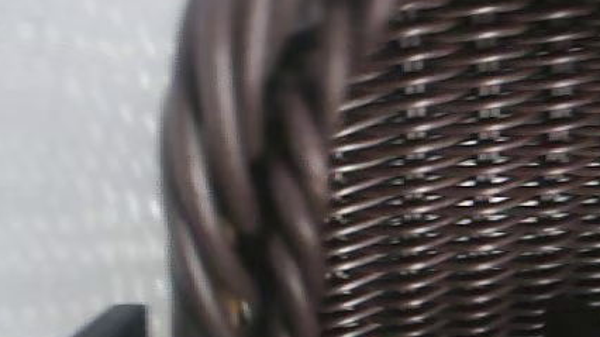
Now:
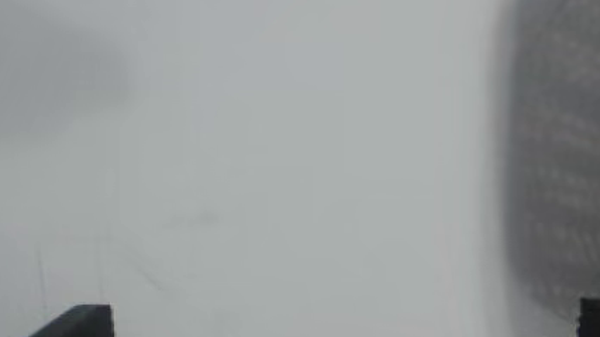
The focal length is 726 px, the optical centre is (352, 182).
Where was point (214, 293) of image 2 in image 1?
out of view
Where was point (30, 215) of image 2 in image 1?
out of view
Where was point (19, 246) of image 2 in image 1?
out of view
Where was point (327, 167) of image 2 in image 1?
out of view
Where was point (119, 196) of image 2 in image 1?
out of view
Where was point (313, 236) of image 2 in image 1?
out of view
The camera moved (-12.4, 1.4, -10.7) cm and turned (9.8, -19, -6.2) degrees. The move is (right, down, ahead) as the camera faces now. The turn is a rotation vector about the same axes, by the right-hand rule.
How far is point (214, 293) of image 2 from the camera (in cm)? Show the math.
In image 1: out of view, so can't triangulate
Estimated depth ≈ 31.4 cm
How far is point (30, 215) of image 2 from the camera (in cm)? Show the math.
In image 1: out of view, so can't triangulate
Estimated depth ≈ 30.8 cm
